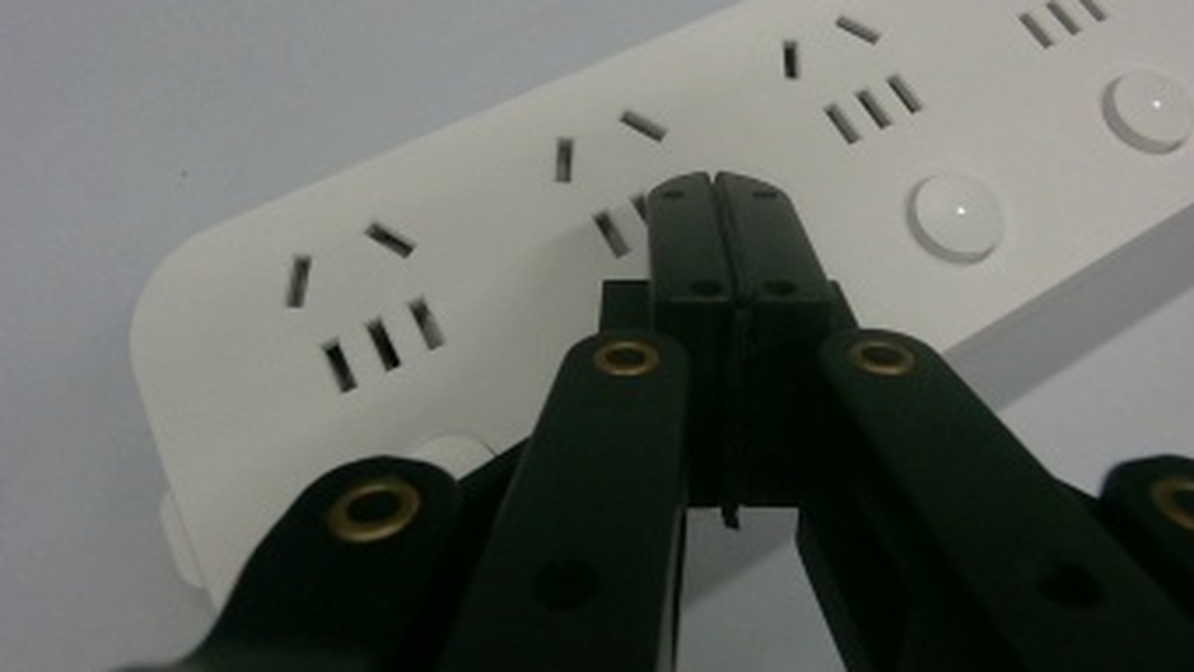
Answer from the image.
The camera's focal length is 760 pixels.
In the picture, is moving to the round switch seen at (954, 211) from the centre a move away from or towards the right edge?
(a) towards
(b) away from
(a) towards
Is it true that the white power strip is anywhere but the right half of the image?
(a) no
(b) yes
(a) no
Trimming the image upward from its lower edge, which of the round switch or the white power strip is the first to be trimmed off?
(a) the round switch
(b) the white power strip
(a) the round switch
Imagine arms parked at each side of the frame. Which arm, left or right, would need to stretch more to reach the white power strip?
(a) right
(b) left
(b) left
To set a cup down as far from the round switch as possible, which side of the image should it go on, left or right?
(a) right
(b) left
(b) left
